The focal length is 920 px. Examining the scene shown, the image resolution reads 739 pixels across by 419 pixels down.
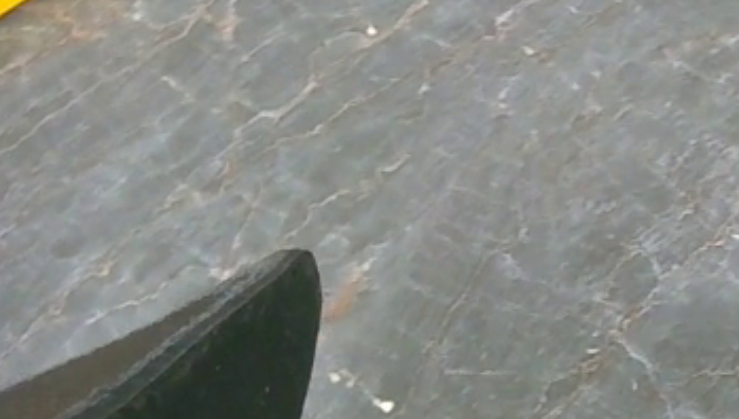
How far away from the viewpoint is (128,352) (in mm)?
111

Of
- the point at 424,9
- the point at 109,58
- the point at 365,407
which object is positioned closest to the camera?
the point at 365,407

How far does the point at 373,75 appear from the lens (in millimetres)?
450

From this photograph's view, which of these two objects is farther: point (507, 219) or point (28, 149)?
point (28, 149)

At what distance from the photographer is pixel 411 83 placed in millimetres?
443

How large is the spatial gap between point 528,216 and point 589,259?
0.034 metres

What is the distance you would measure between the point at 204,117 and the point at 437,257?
0.450 ft

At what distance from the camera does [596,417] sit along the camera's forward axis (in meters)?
0.354

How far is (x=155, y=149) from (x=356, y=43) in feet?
0.346

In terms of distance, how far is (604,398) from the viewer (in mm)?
357

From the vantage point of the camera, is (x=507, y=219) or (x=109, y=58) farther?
(x=109, y=58)

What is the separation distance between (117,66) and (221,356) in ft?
1.291

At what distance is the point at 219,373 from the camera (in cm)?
11.7

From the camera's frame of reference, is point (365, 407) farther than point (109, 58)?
No

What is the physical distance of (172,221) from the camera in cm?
44.0

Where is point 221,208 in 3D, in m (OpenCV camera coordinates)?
(-0.063, -0.001, 0.437)

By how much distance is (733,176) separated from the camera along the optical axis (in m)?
0.382

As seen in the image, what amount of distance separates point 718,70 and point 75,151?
1.000ft

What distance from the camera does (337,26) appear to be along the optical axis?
468mm

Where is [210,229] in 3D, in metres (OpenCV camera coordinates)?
(-0.067, 0.008, 0.433)

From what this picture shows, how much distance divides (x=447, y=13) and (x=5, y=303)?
235mm

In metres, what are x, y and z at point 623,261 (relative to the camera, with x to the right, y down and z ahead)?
(0.107, 0.023, 0.379)

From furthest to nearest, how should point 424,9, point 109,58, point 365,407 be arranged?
point 109,58
point 424,9
point 365,407
